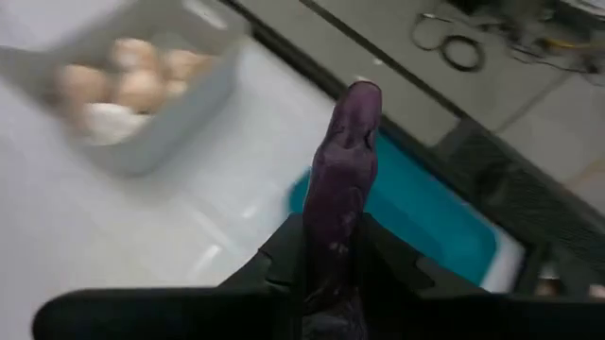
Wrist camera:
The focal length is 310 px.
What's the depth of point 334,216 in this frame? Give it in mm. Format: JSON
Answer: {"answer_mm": 92}
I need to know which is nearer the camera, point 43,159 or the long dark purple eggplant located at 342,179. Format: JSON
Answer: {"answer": "long dark purple eggplant located at 342,179"}
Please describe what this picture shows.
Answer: A dark gripper holds a long purple eggplant above a white surface, with a blue tray beneath it and a grey bin of light brown items to the upper left.
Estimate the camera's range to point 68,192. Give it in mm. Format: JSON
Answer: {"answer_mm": 292}
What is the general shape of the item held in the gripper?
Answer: Long, narrow and slightly curved
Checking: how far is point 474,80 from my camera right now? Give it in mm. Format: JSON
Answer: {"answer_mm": 1640}
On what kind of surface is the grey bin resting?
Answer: The grey bin is resting on a smooth white surface.
